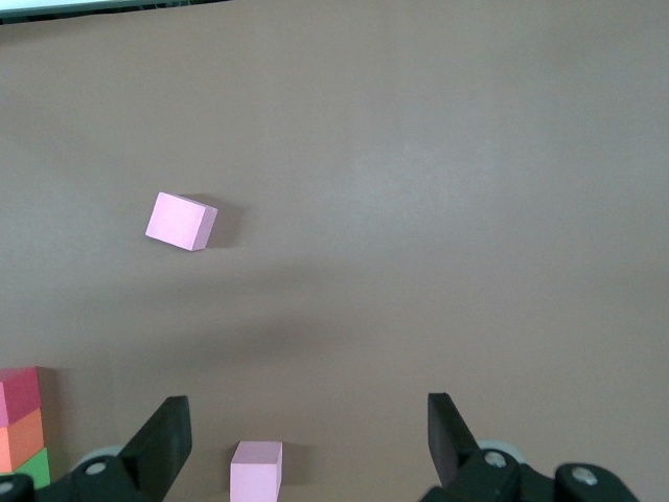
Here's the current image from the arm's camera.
Q1. the depth at pixel x=72, y=345?
A1. roughly 23.0 inches

Q2. Is pixel x=62, y=438 nearer than 57 inches to the camera or not?
A2. yes

Q3. Any idea how far pixel x=213, y=117 is from pixel x=393, y=201?
A3. roughly 11.0 inches

Q4. distance from camera to pixel x=393, y=201?
A4. roughly 22.5 inches

Q5. Let me know the depth of pixel x=213, y=117.
A5. roughly 22.2 inches

Q6. Give me the direct distance from pixel x=356, y=266 to pixel x=72, y=345.
A6. roughly 16.9 inches

